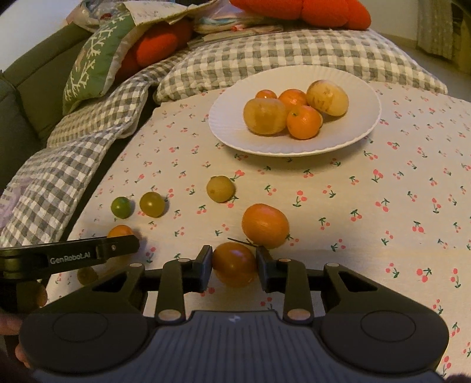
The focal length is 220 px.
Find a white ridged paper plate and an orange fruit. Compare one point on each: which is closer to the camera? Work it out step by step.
White ridged paper plate: at (337, 133), depth ≈ 20.3 cm
Orange fruit: at (265, 225), depth ≈ 16.4 cm
Depths: 16.4 < 20.3
Closer to the camera: orange fruit
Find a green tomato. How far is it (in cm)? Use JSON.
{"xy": [121, 208], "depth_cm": 24.8}
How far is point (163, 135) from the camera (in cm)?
35.0
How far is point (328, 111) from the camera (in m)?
0.214
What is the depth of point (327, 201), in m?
0.191
